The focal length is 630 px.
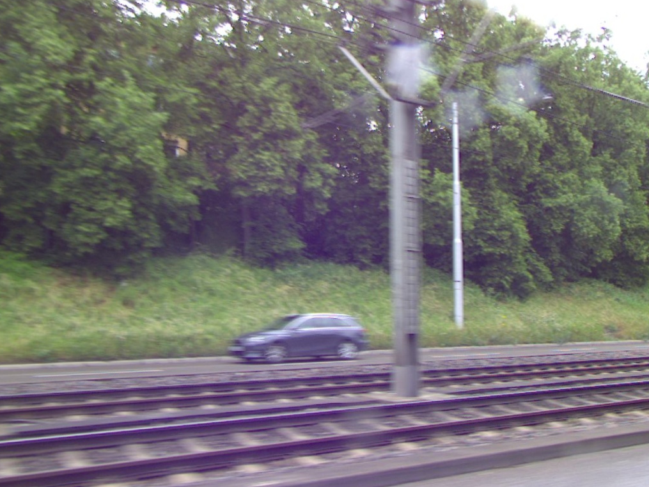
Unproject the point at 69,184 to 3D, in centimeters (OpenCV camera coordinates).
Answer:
(-872, -192, 2152)

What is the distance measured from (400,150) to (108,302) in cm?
1388

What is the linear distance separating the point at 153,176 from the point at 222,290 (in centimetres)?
494

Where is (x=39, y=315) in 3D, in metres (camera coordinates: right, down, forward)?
(-8.62, 2.10, 18.84)

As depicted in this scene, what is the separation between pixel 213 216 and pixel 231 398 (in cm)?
2725

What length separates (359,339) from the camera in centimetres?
2033

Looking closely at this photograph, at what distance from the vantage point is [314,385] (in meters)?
10.8

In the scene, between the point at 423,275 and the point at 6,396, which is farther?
the point at 423,275

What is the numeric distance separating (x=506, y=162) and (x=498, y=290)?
6.62 meters

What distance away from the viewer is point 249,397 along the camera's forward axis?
10.1m

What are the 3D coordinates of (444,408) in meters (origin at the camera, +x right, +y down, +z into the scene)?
(1.81, 2.39, 9.36)

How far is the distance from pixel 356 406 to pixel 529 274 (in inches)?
1152

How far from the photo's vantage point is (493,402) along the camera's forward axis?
390 inches

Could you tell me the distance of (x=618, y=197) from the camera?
42.4m

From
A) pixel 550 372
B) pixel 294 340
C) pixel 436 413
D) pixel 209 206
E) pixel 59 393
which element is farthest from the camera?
pixel 209 206

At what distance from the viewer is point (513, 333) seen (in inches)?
1165

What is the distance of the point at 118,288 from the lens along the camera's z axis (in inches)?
858

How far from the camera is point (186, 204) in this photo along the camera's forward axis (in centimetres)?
2594

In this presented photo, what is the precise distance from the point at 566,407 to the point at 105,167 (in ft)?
57.7

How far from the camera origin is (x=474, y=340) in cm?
2767

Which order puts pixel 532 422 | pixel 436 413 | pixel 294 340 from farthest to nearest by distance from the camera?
1. pixel 294 340
2. pixel 436 413
3. pixel 532 422

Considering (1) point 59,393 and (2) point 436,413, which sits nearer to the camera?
(2) point 436,413

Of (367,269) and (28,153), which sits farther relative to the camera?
(367,269)
